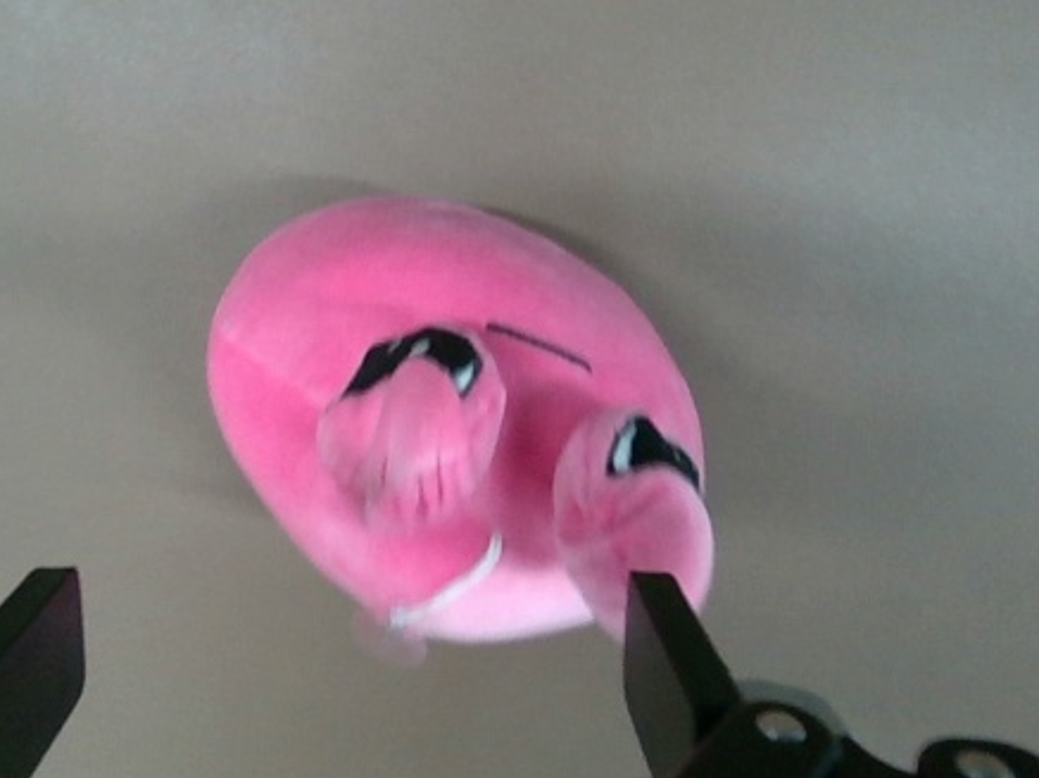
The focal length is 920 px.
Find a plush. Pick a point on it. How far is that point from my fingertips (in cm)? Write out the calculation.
Where the fingertips would meet: at (353, 625), depth ≈ 16.4 cm
Plush: at (455, 410), depth ≈ 22.6 cm
Forward = object depth - fingertip depth = 22.6 - 16.4 = 6.2 cm
Right of the fingertips ≈ 2.1 cm
Down from the fingertips ≈ -3.0 cm
Distance = √(forward² + right² + down²) = √(6.2² + 2.1² + (-3.0)²) = 7.2 cm
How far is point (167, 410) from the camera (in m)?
0.416
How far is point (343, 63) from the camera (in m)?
0.389
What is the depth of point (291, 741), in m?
0.444
